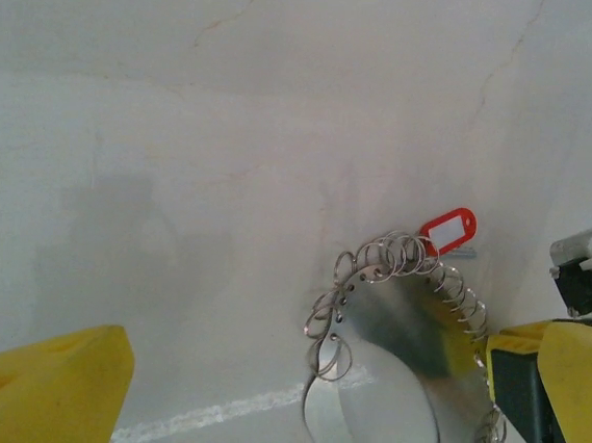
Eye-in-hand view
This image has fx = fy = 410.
Relative to my fingers, the tagged key @ (449, 228) is on my right.
Only counting the approach direction, the tagged key @ (449, 228) is forward of the fingertip plane by 15.9 centimetres.
